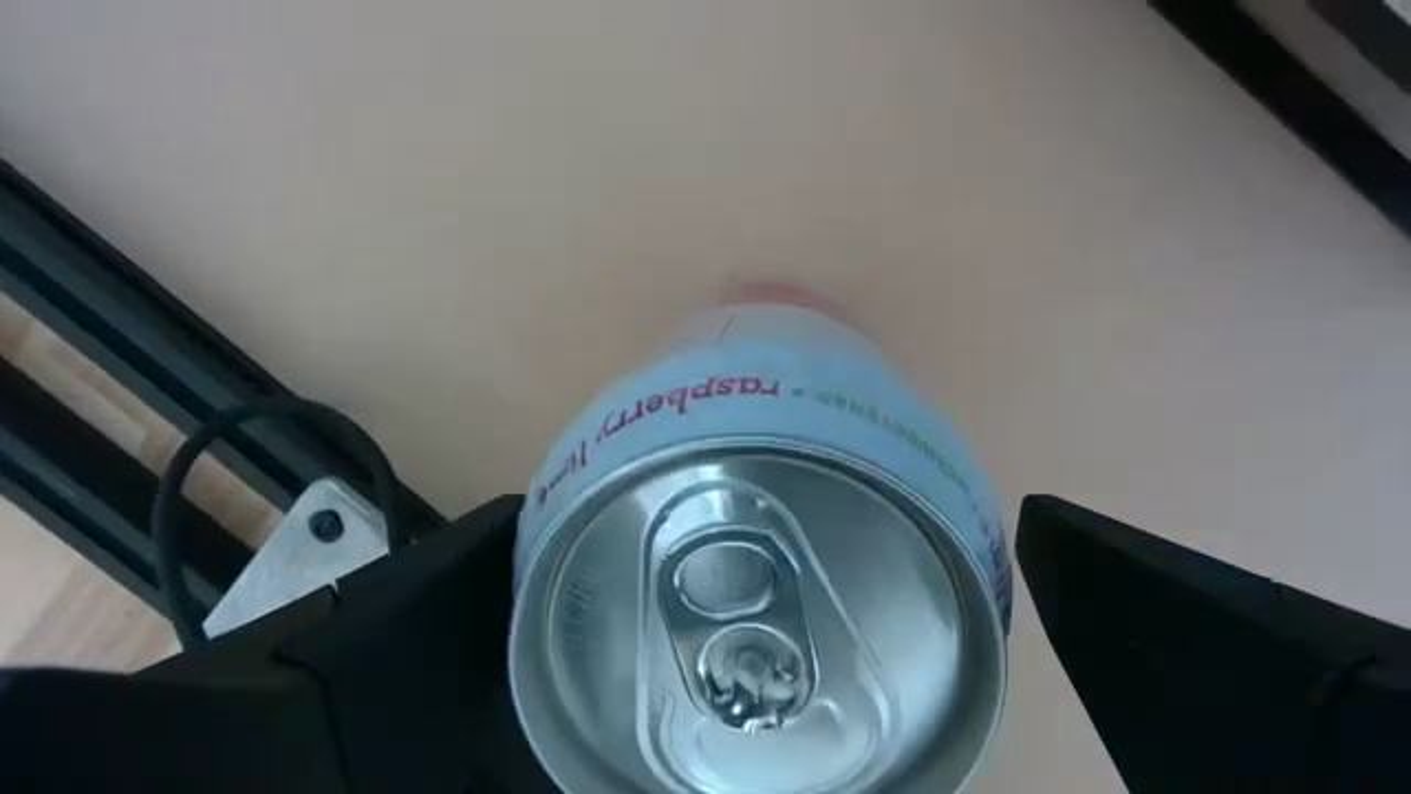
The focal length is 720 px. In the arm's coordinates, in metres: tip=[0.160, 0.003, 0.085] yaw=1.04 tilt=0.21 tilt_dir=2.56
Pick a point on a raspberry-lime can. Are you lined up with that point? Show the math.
Raspberry-lime can: pixel (761, 629)
Spot straight below the gripper: (778, 527)
Error right in the picture ≈ -0.004 m
Error up in the picture ≈ -0.003 m
Picture right, in the arm's axes = (cos(yaw), sin(yaw)) = (cos(1.04), sin(1.04)) = (0.506, 0.862)
Picture up, in the arm's axes = (-sin(yaw), cos(yaw)) = (-0.862, 0.506)
Move = error right × picture right + error up × picture up = -0.004 × (0.506, 0.862) + (-0.003) × (-0.862, 0.506) = (0.001, -0.005) m
Target = tip + move = (0.160, 0.003) + (0.001, -0.005) = (0.161, -0.002) m
Length of the move = √(0.001² + (-0.005)²) = 0.005 m
Lined up (within 0.02 m)? 0.005 < 0.02, so yes
